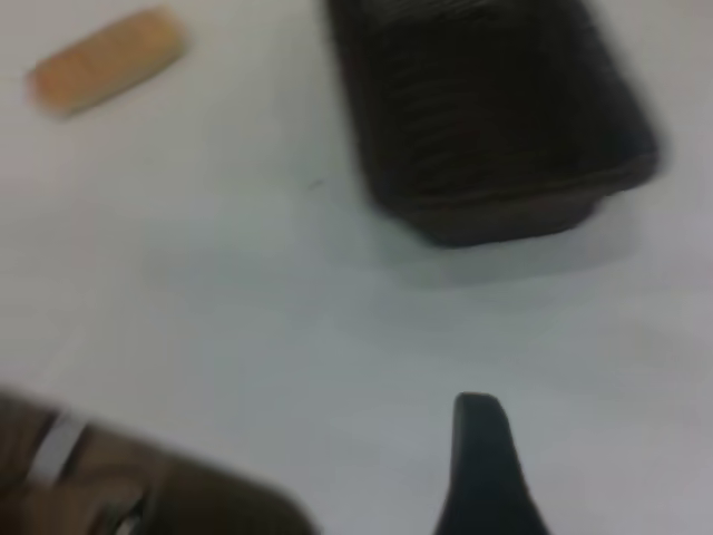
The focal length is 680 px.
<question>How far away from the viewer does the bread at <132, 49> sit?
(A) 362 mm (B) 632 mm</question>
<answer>(B)</answer>
